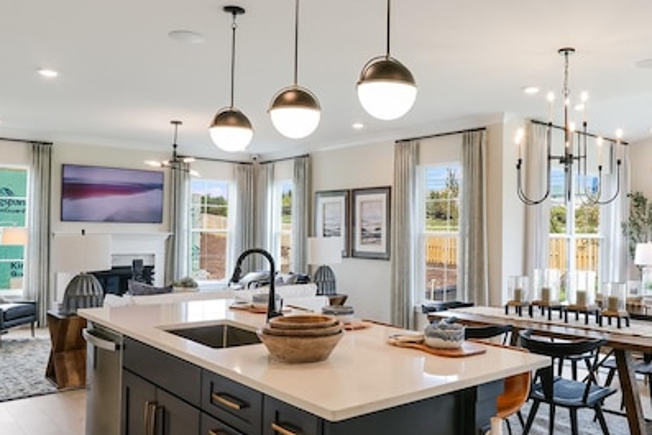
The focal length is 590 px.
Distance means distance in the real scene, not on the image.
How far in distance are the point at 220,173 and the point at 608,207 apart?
6.41 meters

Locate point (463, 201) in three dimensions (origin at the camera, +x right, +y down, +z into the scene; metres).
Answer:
(1.61, -0.19, 6.67)

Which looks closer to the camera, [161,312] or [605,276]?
[161,312]

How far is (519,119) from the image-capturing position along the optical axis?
6.46 metres

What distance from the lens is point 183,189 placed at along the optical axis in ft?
32.3

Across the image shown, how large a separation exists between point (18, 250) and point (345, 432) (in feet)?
27.3

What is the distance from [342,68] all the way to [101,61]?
198cm

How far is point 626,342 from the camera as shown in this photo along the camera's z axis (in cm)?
331

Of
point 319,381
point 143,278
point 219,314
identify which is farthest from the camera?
point 143,278

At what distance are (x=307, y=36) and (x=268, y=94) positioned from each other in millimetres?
1881

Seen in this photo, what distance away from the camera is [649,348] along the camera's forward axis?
3152 millimetres

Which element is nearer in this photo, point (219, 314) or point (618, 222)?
point (219, 314)

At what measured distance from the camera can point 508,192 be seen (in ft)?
20.8

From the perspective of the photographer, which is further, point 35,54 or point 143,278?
point 143,278

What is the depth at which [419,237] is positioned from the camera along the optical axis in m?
7.33

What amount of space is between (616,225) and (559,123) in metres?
2.22

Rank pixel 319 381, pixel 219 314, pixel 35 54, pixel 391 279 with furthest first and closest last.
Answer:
pixel 391 279
pixel 35 54
pixel 219 314
pixel 319 381

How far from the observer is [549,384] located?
325cm

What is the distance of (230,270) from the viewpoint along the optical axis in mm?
10602

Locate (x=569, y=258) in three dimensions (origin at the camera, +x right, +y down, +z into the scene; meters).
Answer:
(3.18, 0.54, 7.30)

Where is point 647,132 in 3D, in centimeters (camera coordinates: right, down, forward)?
(466, -124, 797)

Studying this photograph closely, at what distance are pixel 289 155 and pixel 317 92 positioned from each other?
4152 millimetres

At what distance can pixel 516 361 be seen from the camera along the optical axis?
2.15 metres
